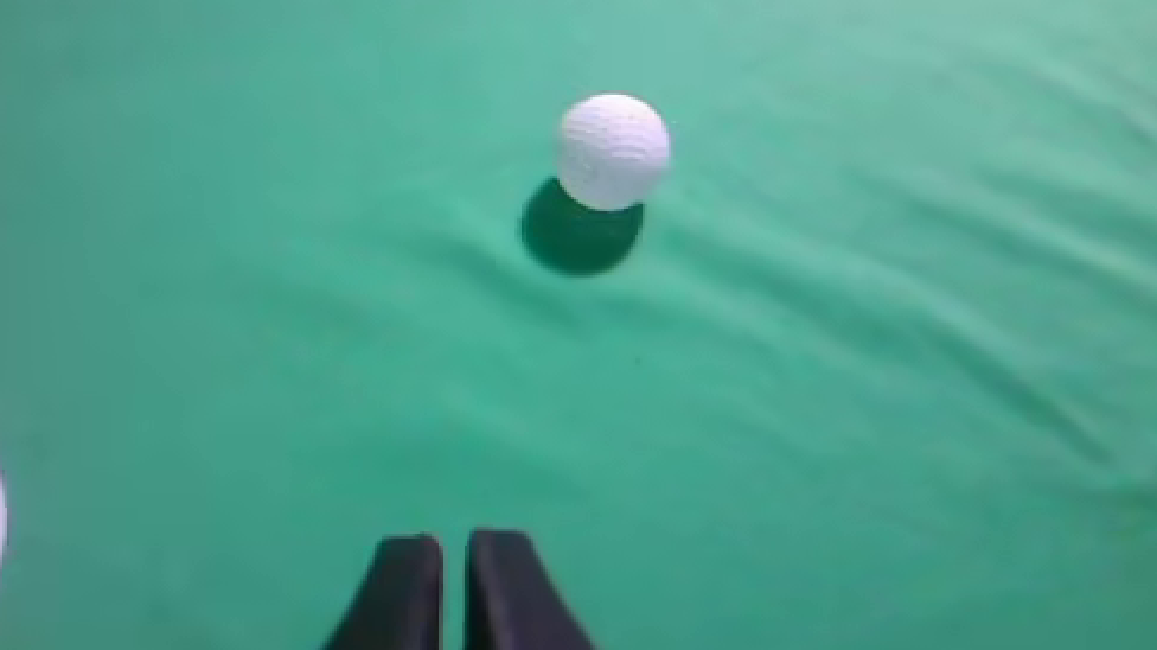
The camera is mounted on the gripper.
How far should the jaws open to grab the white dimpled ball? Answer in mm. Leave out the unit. 35
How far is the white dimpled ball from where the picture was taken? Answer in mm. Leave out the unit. 374
